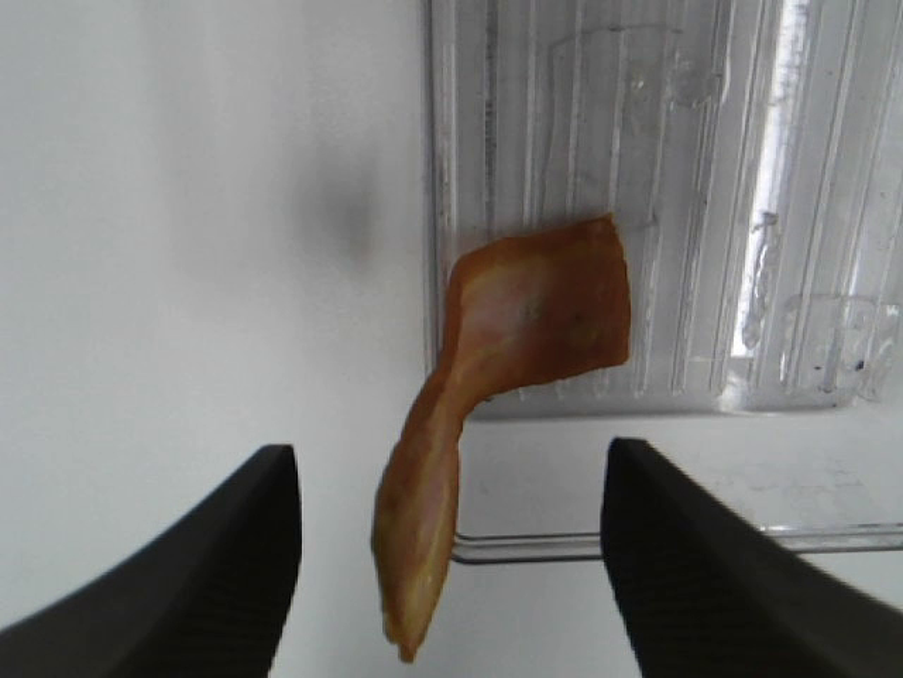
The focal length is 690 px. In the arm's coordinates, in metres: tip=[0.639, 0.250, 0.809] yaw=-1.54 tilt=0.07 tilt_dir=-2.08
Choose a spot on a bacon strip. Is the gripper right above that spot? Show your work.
Bacon strip: pixel (522, 325)
Where the gripper would land: (446, 471)
Offset right in the picture: about 0.025 m
Offset up in the picture: about -0.002 m
Picture right, in the arm's axes = (cos(yaw), sin(yaw)) = (cos(-1.54), sin(-1.54)) = (0.031, -1.000)
Picture up, in the arm's axes = (-sin(yaw), cos(yaw)) = (1.000, 0.031)
Move = offset right * picture right + offset up * picture up = 0.025 * (0.031, -1.000) + (-0.002) * (1.000, 0.031) = (-0.001, -0.025) m
Goal = tip + move = (0.639, 0.250) + (-0.001, -0.025) = (0.638, 0.225) m
Distance to move = sqrt((-0.001)^2 + (-0.025)^2) = 0.025 m
Lined up (within 0.02 m)? 0.025 >= 0.02, so no
